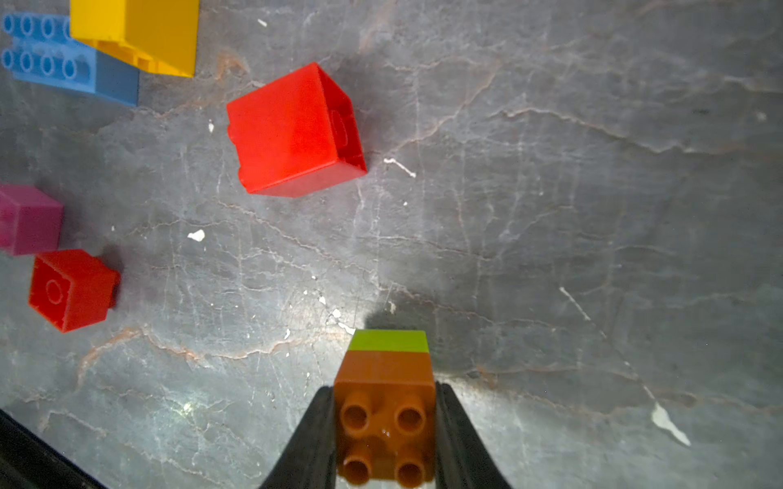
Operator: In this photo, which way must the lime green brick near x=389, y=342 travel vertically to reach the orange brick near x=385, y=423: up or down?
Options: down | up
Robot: down
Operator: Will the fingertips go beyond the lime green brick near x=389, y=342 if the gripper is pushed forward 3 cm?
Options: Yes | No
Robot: Yes
